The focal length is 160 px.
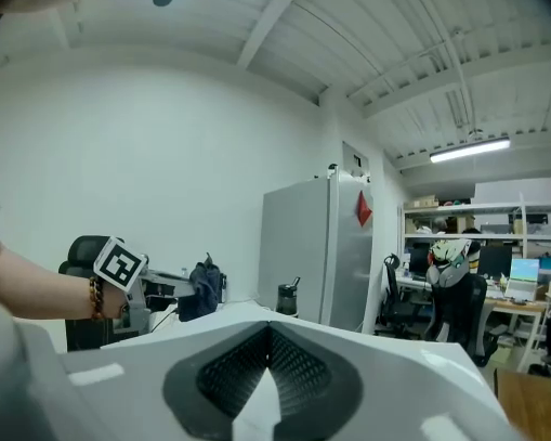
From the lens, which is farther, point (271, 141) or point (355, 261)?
point (271, 141)

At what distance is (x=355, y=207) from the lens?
783mm

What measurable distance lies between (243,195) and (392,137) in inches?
103.49

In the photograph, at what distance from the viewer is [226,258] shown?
3.388 feet

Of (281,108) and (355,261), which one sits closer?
(355,261)

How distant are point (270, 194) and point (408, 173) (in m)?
3.352

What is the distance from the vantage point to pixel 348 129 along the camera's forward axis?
152.4 cm

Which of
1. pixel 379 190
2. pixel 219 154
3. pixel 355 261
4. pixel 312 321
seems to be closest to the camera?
pixel 312 321

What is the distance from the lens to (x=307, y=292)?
723 mm

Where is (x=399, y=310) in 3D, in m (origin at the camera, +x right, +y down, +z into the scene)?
(1.398, 0.953, 1.395)

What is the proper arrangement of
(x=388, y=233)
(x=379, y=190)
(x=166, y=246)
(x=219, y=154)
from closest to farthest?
(x=166, y=246), (x=219, y=154), (x=379, y=190), (x=388, y=233)

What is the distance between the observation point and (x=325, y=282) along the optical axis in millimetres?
665

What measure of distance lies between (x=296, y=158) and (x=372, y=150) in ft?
3.627

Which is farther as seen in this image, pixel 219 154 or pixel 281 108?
pixel 281 108

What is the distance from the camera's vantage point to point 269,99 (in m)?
1.334

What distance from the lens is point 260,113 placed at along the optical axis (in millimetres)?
1271

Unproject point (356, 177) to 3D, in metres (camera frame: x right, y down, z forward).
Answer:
(0.783, -0.431, 1.495)

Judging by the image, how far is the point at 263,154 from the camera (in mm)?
1250

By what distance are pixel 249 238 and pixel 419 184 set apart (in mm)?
3477

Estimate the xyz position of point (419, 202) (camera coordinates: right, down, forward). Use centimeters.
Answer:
(235.9, -36.5, 221.5)

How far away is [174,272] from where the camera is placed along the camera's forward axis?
861 mm

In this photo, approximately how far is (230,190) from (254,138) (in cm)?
48.1

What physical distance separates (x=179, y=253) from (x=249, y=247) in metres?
0.465
